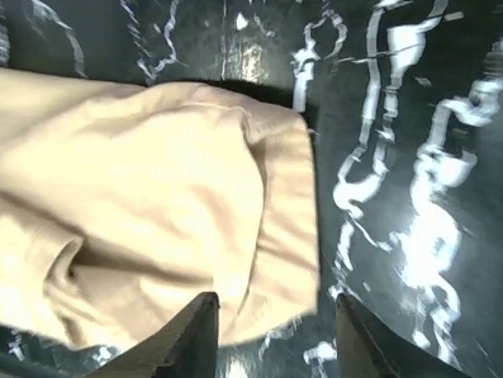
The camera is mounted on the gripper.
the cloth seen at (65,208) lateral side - left
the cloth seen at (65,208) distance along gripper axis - 12.5 cm
